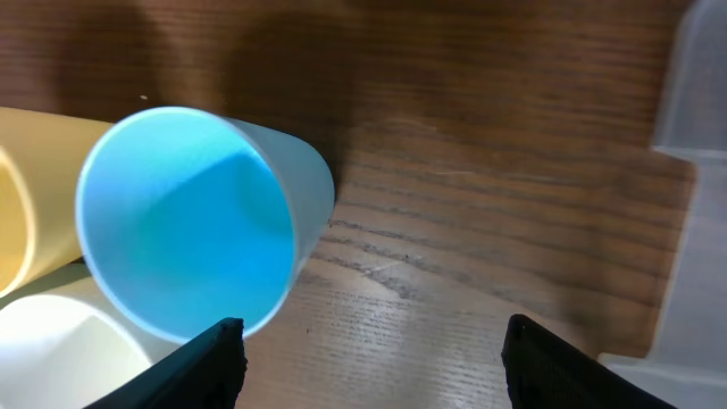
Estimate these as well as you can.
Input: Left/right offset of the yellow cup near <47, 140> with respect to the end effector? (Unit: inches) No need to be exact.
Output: Around 5 inches left.
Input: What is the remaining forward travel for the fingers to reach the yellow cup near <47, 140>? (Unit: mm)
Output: The yellow cup near <47, 140> is 60 millimeters ahead.
